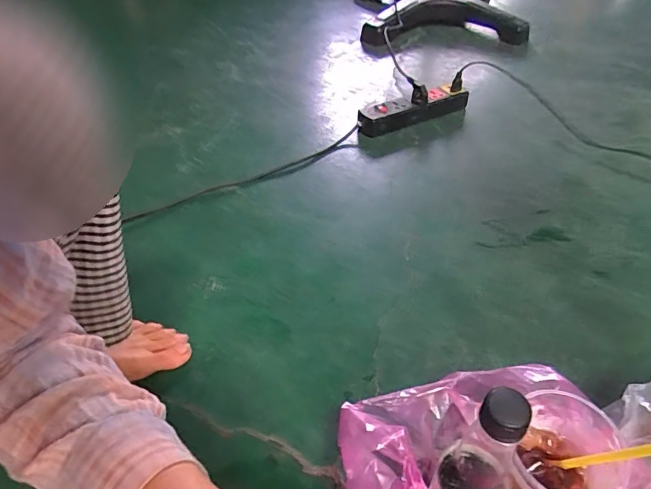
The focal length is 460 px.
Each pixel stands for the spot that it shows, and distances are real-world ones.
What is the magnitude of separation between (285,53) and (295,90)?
0.286m

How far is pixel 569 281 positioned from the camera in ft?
2.088

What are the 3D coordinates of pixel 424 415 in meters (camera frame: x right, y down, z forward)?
(0.105, 0.181, 0.480)

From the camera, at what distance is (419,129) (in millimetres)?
954

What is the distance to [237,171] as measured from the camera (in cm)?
85.9

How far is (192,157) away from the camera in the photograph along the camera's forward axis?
90.3 cm

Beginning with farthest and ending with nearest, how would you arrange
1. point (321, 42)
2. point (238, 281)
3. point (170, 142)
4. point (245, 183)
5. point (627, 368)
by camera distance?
1. point (321, 42)
2. point (170, 142)
3. point (245, 183)
4. point (238, 281)
5. point (627, 368)

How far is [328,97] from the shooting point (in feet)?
3.544

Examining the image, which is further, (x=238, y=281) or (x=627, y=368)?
(x=238, y=281)

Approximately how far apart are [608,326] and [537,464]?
0.913 feet

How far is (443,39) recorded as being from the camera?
135.6 cm

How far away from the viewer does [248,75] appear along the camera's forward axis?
116.2cm

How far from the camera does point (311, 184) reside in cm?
81.8

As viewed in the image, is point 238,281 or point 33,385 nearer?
point 33,385

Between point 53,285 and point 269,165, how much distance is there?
608mm

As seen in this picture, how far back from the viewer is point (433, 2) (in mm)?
1367

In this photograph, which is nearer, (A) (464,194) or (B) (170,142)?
(A) (464,194)

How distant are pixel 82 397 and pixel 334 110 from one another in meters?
0.896

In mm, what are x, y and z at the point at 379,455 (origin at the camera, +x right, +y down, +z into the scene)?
(51, 197, 426)

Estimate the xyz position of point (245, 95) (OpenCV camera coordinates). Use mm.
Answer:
(-185, -346, 1085)

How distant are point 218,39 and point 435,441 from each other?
126.0 cm

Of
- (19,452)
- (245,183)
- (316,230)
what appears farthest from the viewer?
(245,183)

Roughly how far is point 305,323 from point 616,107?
37.90 inches
